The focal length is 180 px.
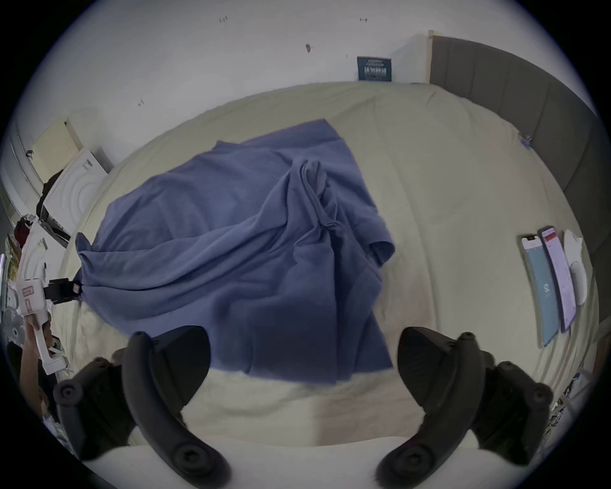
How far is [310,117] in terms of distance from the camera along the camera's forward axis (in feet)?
0.938

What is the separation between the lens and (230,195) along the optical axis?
230 mm

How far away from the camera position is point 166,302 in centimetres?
18.2

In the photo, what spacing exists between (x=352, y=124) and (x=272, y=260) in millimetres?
252

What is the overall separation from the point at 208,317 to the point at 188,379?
95 millimetres

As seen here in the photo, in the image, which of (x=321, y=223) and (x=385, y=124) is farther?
(x=385, y=124)

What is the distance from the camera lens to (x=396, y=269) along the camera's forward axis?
130 mm

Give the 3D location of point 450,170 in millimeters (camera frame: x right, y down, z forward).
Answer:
(189, -97, 173)

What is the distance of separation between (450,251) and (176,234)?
31.7 centimetres

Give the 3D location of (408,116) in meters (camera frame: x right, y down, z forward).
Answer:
(0.199, -0.248, 0.255)

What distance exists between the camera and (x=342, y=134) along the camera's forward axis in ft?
0.770

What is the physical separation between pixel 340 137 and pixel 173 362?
11.76 inches

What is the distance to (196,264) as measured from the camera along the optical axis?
186mm

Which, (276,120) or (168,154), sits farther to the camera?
(168,154)

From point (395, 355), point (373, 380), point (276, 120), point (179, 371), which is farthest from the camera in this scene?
point (276, 120)

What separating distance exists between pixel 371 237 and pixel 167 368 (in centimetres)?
16.3

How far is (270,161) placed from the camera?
0.769ft

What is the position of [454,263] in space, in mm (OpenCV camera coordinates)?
(130, 16, 122)

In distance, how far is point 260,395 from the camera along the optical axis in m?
0.098

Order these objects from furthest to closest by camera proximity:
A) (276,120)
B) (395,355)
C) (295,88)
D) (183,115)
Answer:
(183,115)
(295,88)
(276,120)
(395,355)

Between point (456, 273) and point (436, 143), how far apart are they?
0.707 ft

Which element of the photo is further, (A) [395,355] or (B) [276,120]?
(B) [276,120]

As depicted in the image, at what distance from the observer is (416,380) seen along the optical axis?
78mm
